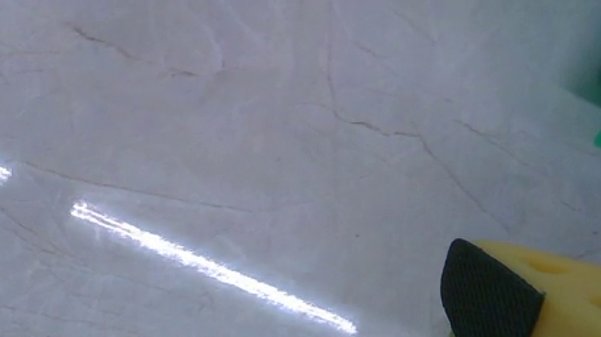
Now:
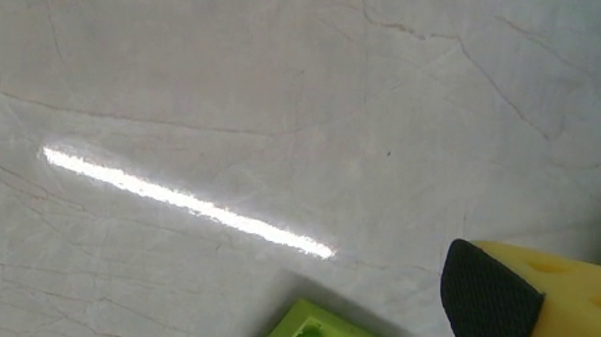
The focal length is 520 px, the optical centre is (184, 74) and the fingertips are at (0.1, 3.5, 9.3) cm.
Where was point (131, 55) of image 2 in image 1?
[132, 137]
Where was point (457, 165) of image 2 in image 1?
[422, 249]
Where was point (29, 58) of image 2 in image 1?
[48, 135]
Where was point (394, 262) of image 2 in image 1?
[365, 336]
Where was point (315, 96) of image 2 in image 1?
[290, 180]
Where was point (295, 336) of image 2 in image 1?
out of view
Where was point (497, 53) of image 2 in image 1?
[457, 151]
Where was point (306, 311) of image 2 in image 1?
out of view
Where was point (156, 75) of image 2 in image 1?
[152, 155]
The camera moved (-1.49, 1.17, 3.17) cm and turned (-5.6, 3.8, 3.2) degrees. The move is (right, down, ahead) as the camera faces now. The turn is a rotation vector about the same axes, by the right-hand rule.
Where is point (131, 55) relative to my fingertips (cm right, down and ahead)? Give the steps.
In image 1: (132, 137)
Lens distortion: small
Corrected for the turn = (132, 137) rotated by (5.6, -3.8, -3.2) degrees = (100, 90)
Shift in y = 90 - 55 = 35 px
Pixels from centre = 90 - 74 = 16 px
Depth = (focal length * move down - pixels from centre * move ahead) / shift = (520 * 1.17 - 16 * 3.17) / 35 = (608.4 - 50.72) / 35 = 557.68 / 35 = 15.9 cm
Right of the camera = (x - centre x) * depth / focal length = (131 - 184) * 15.9 / 520 = -1.6 cm
Down from the camera = (y - centre y) * depth / focal length = (55 - 74) * 15.9 / 520 = -0.6 cm
Offset = (right, down, depth) - fingertips = (-1.6, -0.6, 15.9) - (0.1, 3.5, 9.3) = (-1.7, -4.1, 6.6) cm
Would the fingertips close on that exact spot? no
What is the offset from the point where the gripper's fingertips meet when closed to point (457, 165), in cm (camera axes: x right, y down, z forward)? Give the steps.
In image 1: (422, 249)
Lens distortion: small
Corrected for the turn = (422, 249) rotated by (5.6, -3.8, -3.2) degrees = (383, 178)
Shift in x = 383 - 457 = -74 px
Pixels from centre = 383 - 184 = 199 px
Depth = (focal length * move right - pixels from centre * move ahead) / shift = (520 * (-1.49) - 199 * 3.17) / (-74) = (-774.8 - 630.83) / (-74) = -1405.63 / (-74) = 19.0 cm
Right of the camera = (x - centre x) * depth / focal length = (457 - 184) * 19.0 / 520 = 10.0 cm
Down from the camera = (y - centre y) * depth / focal length = (165 - 74) * 19.0 / 520 = 3.3 cm
Offset = (right, down, depth) - fingertips = (10.0, 3.3, 19.0) - (0.1, 3.5, 9.3) = (9.9, -0.2, 9.7) cm
Would the fingertips close on that exact spot? no
